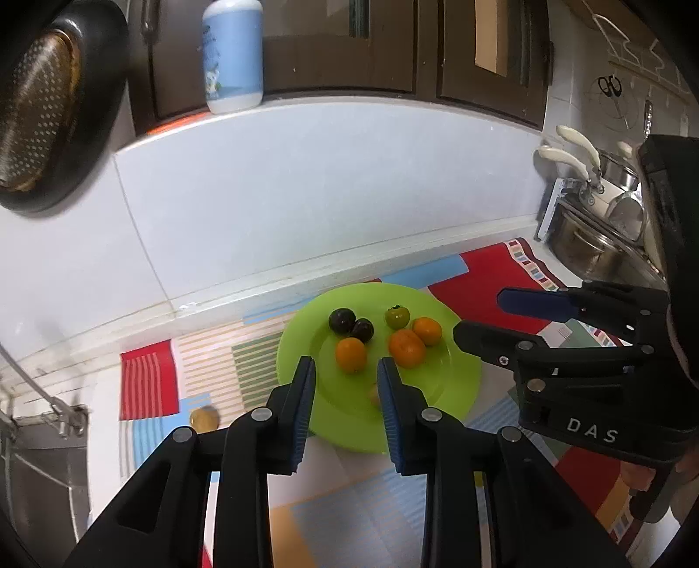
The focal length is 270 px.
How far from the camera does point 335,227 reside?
315mm

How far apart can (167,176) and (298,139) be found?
0.133 metres

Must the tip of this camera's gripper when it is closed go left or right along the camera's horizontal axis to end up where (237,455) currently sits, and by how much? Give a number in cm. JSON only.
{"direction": "left", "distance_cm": 2.8}

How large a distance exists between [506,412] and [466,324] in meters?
0.182

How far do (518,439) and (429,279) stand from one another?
1.102ft

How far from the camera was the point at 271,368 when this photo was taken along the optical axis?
279 millimetres

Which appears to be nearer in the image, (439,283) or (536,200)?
(439,283)

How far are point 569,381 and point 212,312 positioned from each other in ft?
1.090

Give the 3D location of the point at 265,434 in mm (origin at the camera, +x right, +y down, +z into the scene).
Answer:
(-24, 41, 69)

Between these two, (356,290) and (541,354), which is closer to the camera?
(541,354)

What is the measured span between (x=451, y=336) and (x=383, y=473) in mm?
173

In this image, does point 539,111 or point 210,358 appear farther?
point 539,111

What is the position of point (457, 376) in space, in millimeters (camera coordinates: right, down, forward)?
(117, 84, 257)

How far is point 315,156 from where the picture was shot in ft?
0.809

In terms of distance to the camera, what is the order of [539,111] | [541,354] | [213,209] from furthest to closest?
[539,111]
[213,209]
[541,354]

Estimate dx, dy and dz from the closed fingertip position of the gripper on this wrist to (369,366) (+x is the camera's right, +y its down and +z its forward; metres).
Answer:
(0.025, 0.040, 0.147)

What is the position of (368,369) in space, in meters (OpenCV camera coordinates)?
(0.023, 0.077, 0.276)

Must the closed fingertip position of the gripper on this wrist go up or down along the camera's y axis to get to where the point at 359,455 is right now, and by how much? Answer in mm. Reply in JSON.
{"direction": "down", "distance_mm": 109}

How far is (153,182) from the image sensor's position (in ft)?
0.617

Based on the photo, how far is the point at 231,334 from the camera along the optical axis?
302mm

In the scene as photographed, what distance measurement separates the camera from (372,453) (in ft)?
0.696

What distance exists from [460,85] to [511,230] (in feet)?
0.965

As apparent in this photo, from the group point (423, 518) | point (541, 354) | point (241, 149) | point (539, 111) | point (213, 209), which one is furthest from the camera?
point (539, 111)

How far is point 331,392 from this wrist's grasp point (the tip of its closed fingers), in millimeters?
139

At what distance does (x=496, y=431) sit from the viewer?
216 mm

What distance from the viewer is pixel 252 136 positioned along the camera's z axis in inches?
8.15

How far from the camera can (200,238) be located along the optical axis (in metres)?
0.249
